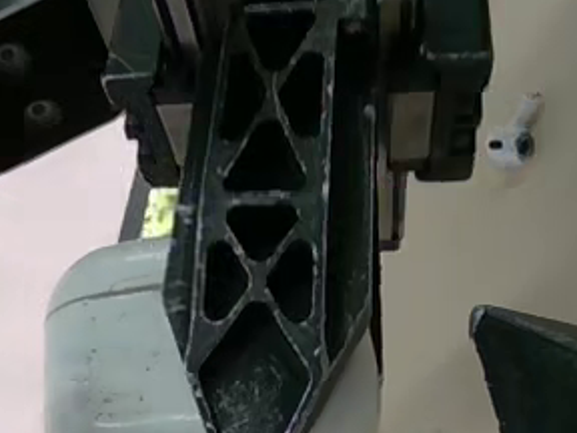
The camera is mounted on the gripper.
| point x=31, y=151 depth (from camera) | 17.0 cm |
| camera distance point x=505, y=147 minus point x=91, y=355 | 22.1 cm |
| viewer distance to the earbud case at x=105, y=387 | 10.5 cm |
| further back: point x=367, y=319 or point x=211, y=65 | point x=211, y=65 |
